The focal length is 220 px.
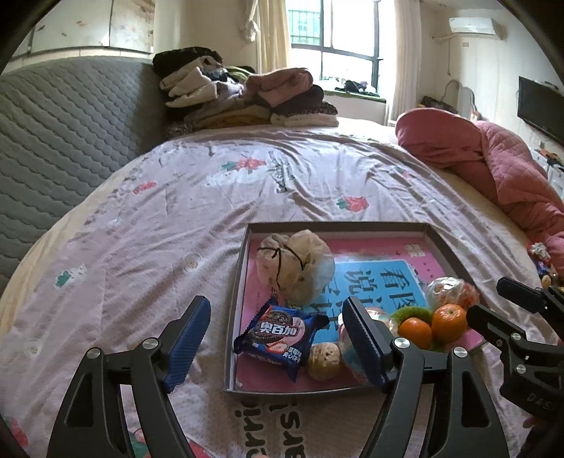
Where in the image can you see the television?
[541, 111]

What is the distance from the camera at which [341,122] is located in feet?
3.81

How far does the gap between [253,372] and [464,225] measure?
0.50 metres

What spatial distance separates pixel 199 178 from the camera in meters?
0.48

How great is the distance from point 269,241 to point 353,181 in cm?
31.9

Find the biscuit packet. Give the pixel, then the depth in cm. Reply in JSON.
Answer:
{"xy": [280, 331], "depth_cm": 17.7}

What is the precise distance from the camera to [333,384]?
0.16 metres

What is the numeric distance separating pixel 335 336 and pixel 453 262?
218 mm

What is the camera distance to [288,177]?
485mm

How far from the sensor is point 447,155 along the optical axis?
0.60 meters

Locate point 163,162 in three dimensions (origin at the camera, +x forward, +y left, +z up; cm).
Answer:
(58.9, 36.5, 25.2)

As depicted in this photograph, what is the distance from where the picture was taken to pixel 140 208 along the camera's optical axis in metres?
0.39

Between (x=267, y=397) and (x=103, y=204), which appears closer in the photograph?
(x=267, y=397)

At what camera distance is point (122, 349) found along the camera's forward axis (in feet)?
0.57

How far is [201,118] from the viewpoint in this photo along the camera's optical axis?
1.03 metres

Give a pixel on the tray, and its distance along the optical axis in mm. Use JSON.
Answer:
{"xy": [237, 307], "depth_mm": 215}

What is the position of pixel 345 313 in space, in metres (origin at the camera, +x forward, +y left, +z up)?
(0.112, -0.037, -0.039)

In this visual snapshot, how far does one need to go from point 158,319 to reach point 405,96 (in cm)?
323.6

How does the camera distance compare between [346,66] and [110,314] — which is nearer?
[110,314]

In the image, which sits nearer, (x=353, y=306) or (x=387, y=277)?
(x=353, y=306)
